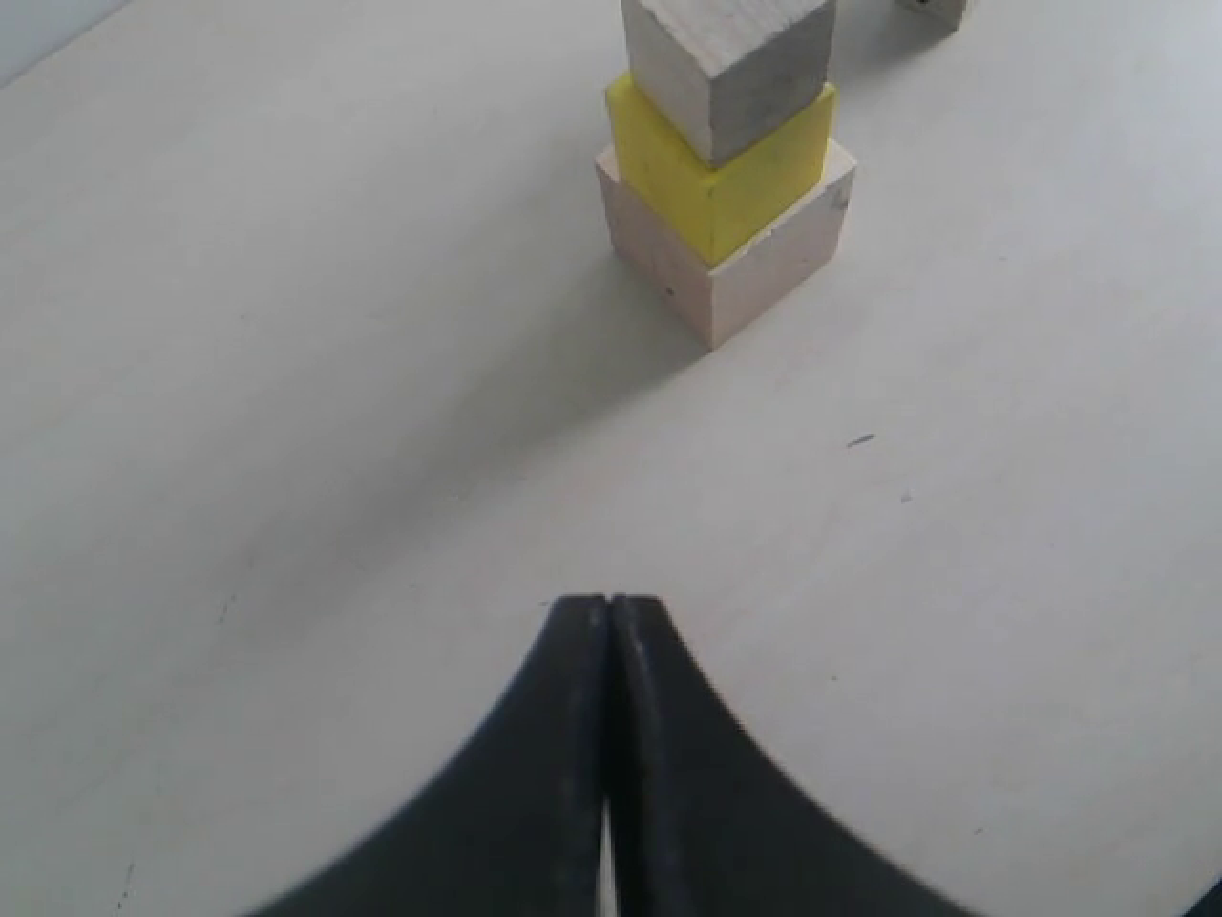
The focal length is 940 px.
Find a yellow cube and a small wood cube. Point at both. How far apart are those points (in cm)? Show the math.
Yellow cube: at (715, 209), depth ≈ 34.2 cm
Small wood cube: at (728, 67), depth ≈ 28.8 cm
Difference in the image plane ≈ 3.1 cm
Depth difference = 34.2 - 28.8 = 5.4 cm
Distance = √(difference in the image plane² + depth difference²) = √(3.1² + 5.4²) = 6.2 cm
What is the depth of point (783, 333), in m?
0.455
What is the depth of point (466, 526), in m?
0.441
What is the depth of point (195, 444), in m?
0.469
